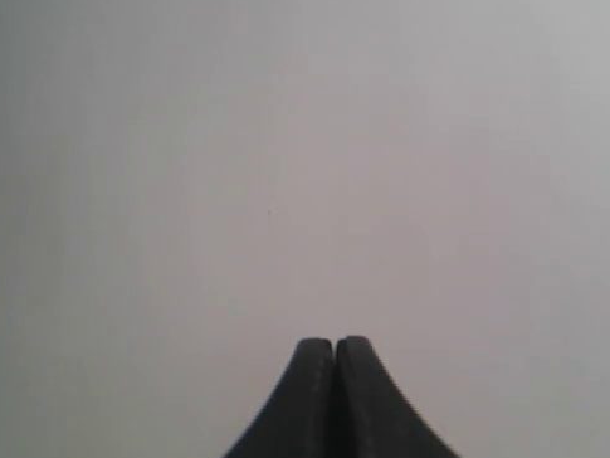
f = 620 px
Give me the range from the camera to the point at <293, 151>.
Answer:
~35 cm
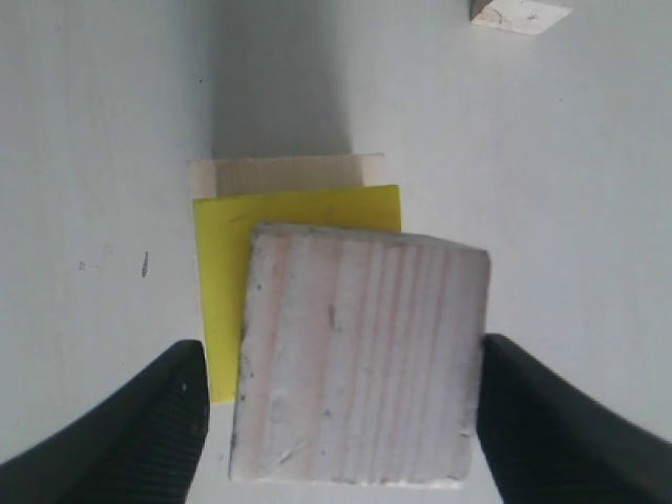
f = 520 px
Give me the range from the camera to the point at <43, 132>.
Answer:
~28 cm
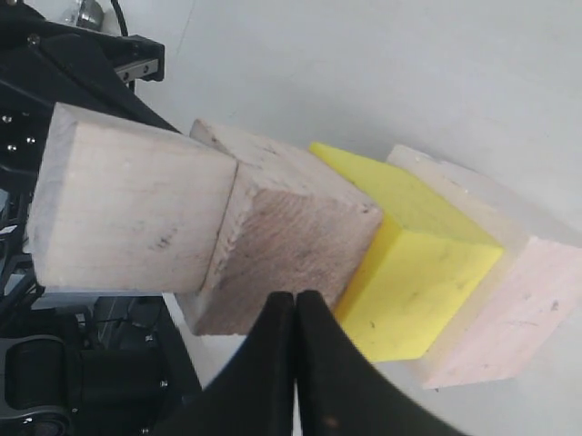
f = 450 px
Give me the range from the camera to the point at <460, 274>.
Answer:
~16 cm
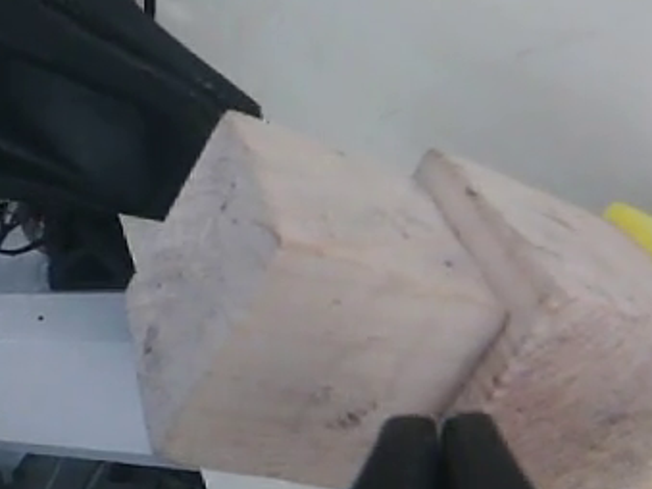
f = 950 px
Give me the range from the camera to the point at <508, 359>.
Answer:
~14 cm
